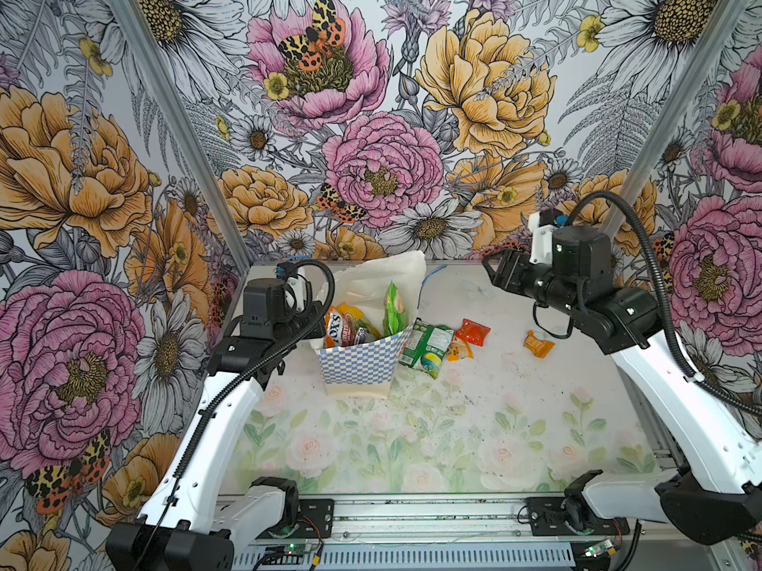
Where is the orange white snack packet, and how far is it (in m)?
(333, 331), 0.838 m
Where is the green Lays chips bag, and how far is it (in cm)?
(394, 320), 84.4 cm
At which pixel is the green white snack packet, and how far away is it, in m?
(425, 347), 0.986 m
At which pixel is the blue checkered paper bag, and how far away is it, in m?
(367, 369), 0.781 m
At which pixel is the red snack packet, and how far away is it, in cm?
(471, 332), 101.5 cm
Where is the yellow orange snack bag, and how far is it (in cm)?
(349, 314), 96.4 cm
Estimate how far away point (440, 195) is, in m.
1.068
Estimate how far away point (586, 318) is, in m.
0.458
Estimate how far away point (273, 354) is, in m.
0.486
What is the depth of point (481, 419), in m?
0.899
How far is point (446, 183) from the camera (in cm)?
104.1
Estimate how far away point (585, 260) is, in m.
0.460
